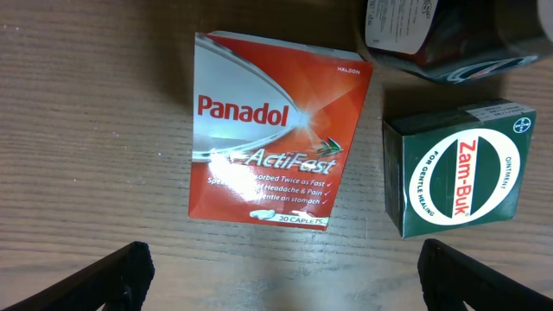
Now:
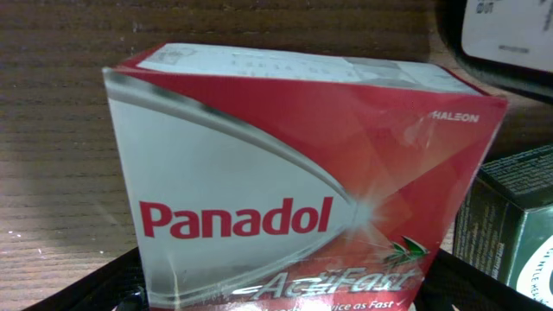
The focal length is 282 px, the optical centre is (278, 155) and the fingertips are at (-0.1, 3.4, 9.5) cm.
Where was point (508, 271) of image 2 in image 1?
[402, 183]
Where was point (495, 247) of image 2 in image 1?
[397, 169]
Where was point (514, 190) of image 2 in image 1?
[403, 129]
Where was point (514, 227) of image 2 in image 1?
[400, 149]
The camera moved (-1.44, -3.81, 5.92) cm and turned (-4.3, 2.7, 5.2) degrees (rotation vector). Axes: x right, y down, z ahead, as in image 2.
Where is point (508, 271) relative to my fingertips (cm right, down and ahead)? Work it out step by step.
In image 1: (402, 183)
Lens distortion: small
Corrected for the turn = (402, 183) rotated by (4.3, -2.7, -5.2) degrees = (387, 151)
Parallax in x = 387 − 508 = -121 px
Pixels from centre = 387 − 278 = 109 px
Depth = (focal length × move right − pixels from centre × move ahead) / parallax = (282 × (-1.44) − 109 × 5.92) / (-121) = (-406.08 − 645.28) / (-121) = -1051.36 / (-121) = 8.7 cm
Right of the camera = (x − centre x) × depth / focal length = (508 − 278) × 8.7 / 282 = 7.1 cm
Down from the camera = (y − centre y) × depth / focal length = (271 − 155) × 8.7 / 282 = 3.6 cm
Offset = (right, down, depth) − fingertips = (7.1, 3.6, 8.7) − (-0.1, 3.4, 9.5) = (7.2, 0.2, -0.8) cm
Between the fingers? no
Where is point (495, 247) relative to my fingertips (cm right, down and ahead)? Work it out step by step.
In image 1: (397, 169)
Lens distortion: small
Corrected for the turn = (397, 169) rotated by (4.3, -2.7, -5.2) degrees = (382, 138)
Parallax in x = 382 − 495 = -113 px
Pixels from centre = 382 − 278 = 104 px
Depth = (focal length × move right − pixels from centre × move ahead) / parallax = (282 × (-1.44) − 104 × 5.92) / (-113) = (-406.08 − 615.68) / (-113) = -1021.76 / (-113) = 9.0 cm
Right of the camera ≈ 7.1 cm
Down from the camera ≈ 3.0 cm
Offset = (right, down, depth) − fingertips = (7.1, 3.0, 9.0) − (-0.1, 3.4, 9.5) = (7.2, -0.4, -0.5) cm
Between the fingers? no
